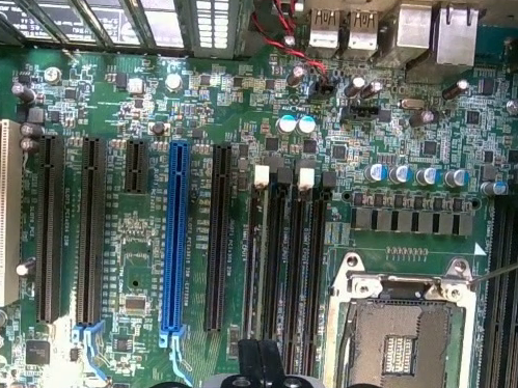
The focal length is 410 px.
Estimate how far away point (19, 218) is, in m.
0.197
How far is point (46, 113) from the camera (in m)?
0.198
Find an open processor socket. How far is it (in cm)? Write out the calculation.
Pixel: (405, 342)
Edge pixels: (326, 330), (472, 338)
Apparent span = √((472 - 326)² + (338 - 330)²) = 146 px
Actual span ≈ 7.7 cm
Depth = focal length × actual span / apparent span = 410 × 7.7 / 146 = 21.6 cm
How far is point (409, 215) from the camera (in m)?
0.200
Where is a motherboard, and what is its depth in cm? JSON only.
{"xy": [144, 275], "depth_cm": 20.4}
